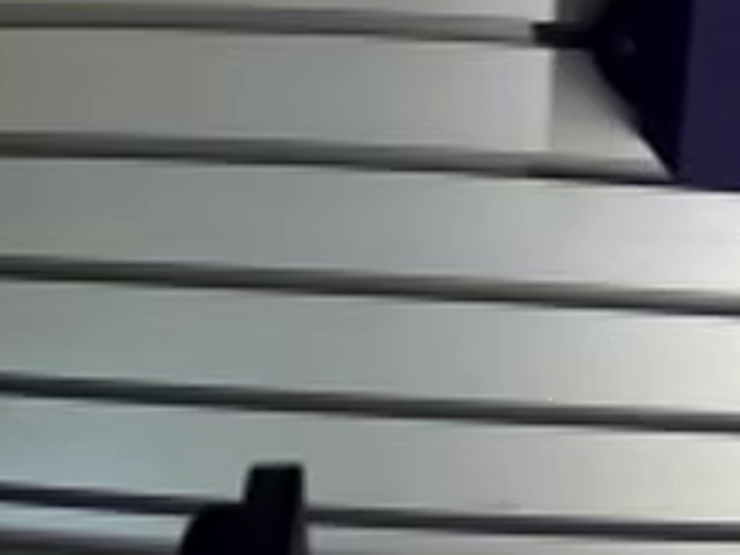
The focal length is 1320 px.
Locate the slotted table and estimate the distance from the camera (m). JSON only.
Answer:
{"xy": [320, 334], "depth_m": 0.514}

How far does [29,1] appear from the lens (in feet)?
1.57

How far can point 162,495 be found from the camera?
1.771 feet

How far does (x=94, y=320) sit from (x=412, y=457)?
0.455 feet

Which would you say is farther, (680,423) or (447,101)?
(680,423)

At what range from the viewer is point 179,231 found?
0.50m

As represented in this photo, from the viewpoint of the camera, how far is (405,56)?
1.574 feet

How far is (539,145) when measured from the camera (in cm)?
48.8

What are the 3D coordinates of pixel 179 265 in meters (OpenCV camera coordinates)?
(-0.074, -0.005, 0.510)

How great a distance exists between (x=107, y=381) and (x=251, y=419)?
61 millimetres

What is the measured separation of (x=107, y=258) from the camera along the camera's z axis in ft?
1.66

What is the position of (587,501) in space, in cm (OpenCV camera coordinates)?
(8.9, 9.2, 53.0)

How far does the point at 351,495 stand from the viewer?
20.96 inches

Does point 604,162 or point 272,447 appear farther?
point 272,447

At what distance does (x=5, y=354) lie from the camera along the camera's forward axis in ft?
1.71

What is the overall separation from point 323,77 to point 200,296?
0.323ft

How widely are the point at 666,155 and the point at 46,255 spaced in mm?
241

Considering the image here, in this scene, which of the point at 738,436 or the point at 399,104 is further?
the point at 738,436
